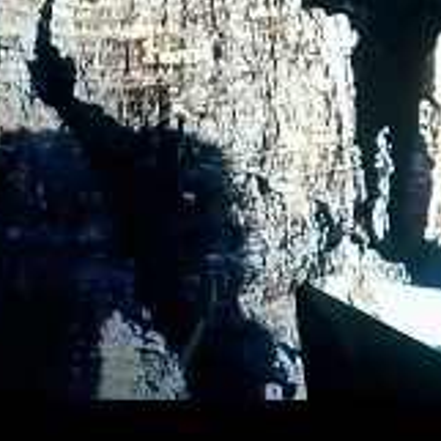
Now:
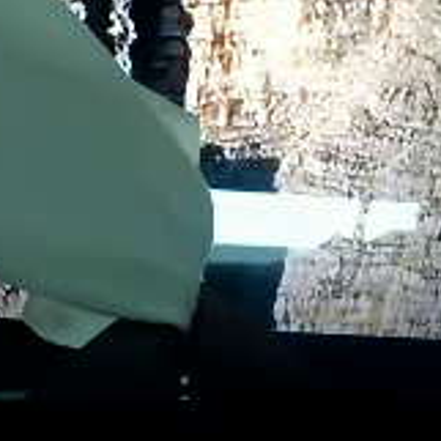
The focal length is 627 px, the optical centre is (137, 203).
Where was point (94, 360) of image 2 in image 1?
on the gripper
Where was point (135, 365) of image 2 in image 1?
on the gripper
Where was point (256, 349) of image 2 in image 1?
on the gripper
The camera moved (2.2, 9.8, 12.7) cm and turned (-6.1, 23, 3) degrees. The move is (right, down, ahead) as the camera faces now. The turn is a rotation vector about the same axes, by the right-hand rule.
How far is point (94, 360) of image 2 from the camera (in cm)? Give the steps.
In image 1: it moves with the camera, so can't triangulate
Estimated depth ~ 11.5 cm
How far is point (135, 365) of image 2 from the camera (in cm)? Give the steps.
In image 1: it moves with the camera, so can't triangulate
Estimated depth ~ 11.4 cm
